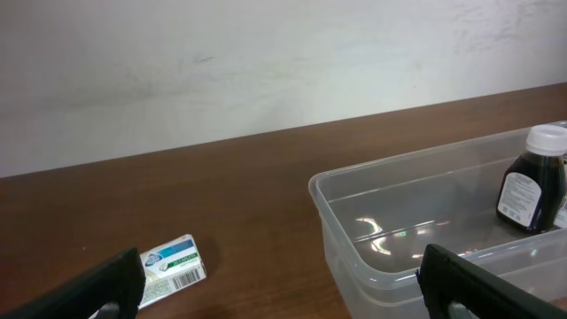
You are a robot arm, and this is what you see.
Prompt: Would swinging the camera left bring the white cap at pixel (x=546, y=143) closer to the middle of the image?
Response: No

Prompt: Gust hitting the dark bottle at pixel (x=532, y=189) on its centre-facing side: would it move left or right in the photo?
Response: Right

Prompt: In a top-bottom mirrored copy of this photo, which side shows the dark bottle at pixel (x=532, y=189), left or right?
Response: Right

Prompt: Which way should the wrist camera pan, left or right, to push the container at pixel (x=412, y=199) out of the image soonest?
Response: Left

